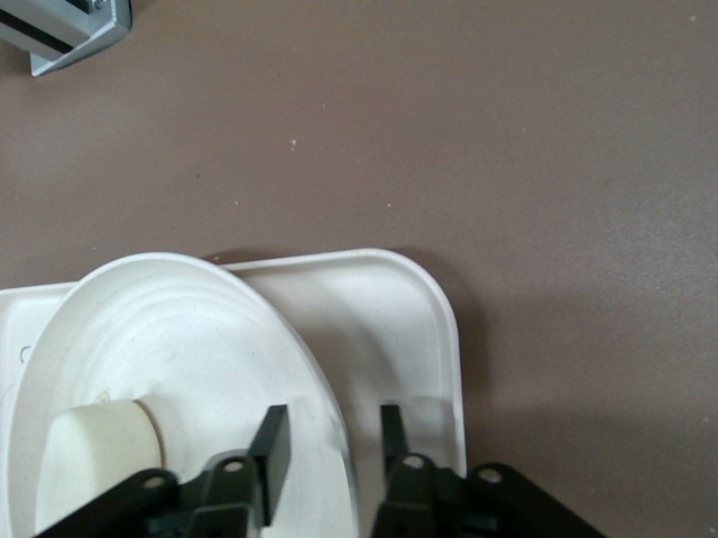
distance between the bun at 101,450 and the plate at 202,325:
0.067m
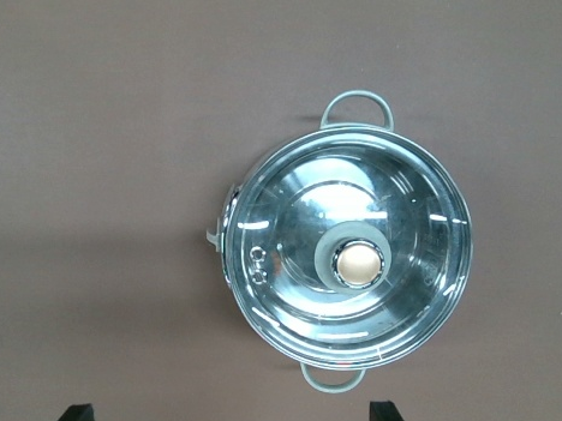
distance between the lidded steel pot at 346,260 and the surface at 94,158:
0.345m
